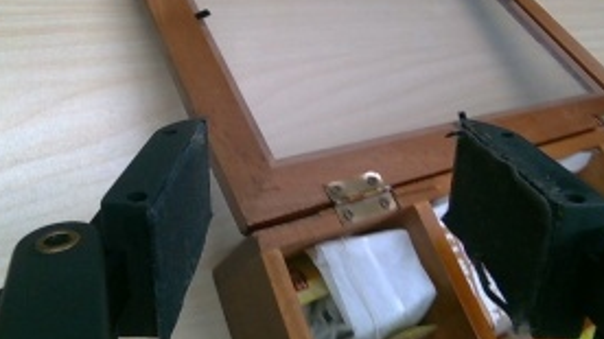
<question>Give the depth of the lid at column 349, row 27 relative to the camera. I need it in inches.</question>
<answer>11.1 inches</answer>
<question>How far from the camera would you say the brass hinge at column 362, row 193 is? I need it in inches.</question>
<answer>6.5 inches</answer>
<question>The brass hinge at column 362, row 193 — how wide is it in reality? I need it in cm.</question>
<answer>1.5 centimeters</answer>
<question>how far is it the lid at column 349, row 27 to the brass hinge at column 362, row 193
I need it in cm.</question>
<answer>14.3 centimeters</answer>
